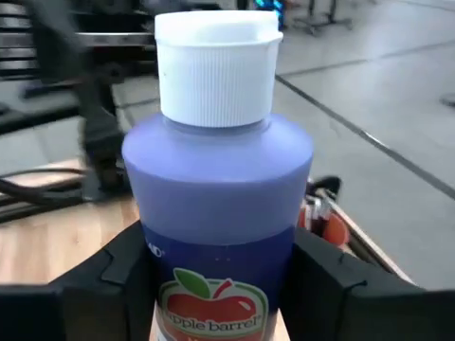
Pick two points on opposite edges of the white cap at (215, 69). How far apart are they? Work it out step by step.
Real size ≈ 2.5 cm
Endpoints: (158, 69), (275, 69)
Apparent size = 275 − 158 = 117 px
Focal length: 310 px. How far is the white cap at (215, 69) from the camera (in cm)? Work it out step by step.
Depth = focal length × real size ÷ apparent size = 310 × 2.5 ÷ 117 = 6.6 cm
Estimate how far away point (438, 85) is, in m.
2.78
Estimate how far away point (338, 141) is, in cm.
224.3
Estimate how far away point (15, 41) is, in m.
0.21
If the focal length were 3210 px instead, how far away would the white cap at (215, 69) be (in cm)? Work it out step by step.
Depth = focal length × real size ÷ apparent size = 3210 × 2.5 ÷ 117 = 68.6 cm
